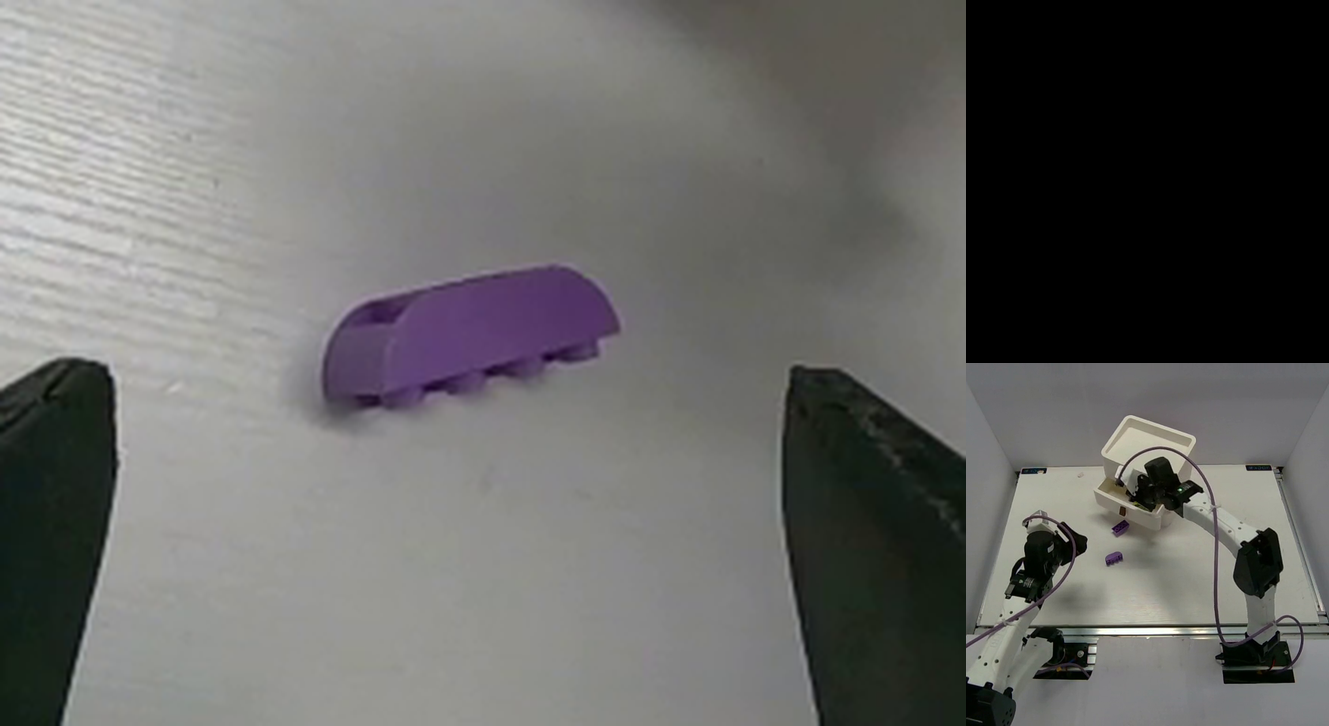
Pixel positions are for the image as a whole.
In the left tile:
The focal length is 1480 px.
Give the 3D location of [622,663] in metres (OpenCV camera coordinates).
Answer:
(0.035, 0.075, 0.379)

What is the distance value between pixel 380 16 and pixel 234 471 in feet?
0.371

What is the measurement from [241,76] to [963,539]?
0.262 m

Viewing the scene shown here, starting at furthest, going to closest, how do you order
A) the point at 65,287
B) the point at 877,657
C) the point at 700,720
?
the point at 700,720
the point at 65,287
the point at 877,657

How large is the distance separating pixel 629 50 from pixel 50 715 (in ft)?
0.949

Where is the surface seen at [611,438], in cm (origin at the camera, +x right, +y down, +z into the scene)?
(3.3, 1.9, 38.0)

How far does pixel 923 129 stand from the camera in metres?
0.441

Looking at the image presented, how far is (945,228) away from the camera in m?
0.444

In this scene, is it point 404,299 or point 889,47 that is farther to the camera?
point 889,47

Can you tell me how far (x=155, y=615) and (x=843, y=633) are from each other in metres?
0.220

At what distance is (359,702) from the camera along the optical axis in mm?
342

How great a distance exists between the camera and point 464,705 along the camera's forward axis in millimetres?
356

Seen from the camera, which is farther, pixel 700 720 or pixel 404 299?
pixel 700 720

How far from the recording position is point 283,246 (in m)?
0.336

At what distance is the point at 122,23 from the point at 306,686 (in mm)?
152

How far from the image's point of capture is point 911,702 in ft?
0.340

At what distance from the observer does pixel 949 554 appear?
95 mm

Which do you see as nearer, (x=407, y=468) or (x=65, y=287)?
(x=65, y=287)

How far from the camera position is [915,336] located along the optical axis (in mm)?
435

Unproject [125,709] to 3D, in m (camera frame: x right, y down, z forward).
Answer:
(-0.074, 0.072, 0.316)

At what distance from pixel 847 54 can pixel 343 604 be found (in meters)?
0.218

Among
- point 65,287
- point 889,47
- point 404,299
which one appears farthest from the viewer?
point 889,47

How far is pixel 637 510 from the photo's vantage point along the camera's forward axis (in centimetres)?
38.3
